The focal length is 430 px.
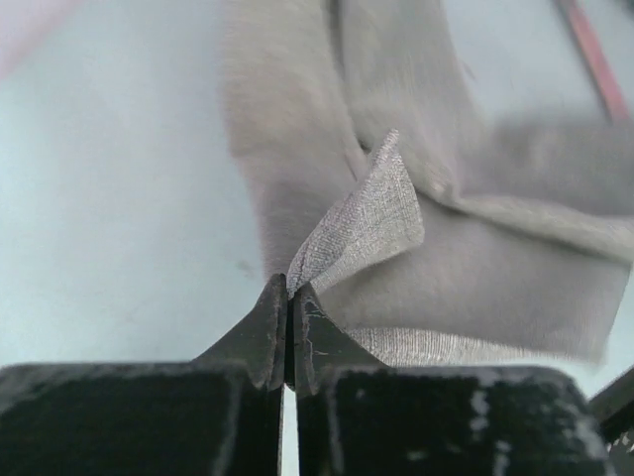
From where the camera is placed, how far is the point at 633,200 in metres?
0.353

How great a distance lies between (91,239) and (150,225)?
0.077m

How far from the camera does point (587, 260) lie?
350 millimetres

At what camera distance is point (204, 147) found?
46.0cm

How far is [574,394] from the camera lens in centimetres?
3.4

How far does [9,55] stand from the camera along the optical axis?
1.771ft

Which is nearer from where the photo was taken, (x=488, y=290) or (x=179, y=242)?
(x=488, y=290)

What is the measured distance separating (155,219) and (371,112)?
255 millimetres

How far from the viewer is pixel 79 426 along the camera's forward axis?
0.030 metres

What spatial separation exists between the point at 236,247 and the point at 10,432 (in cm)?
40.2

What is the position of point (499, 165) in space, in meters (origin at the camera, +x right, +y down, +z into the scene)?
(0.160, -0.064, 0.379)

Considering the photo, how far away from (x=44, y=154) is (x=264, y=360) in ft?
1.846

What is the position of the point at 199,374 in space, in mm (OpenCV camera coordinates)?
(-9, 11, 33)

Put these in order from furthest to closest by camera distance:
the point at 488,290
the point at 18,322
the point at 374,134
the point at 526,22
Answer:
the point at 18,322 > the point at 526,22 > the point at 374,134 > the point at 488,290

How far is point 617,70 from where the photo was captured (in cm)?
37.8

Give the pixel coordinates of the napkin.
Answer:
(431, 249)

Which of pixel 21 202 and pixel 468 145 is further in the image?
pixel 21 202

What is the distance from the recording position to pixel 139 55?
51.1cm
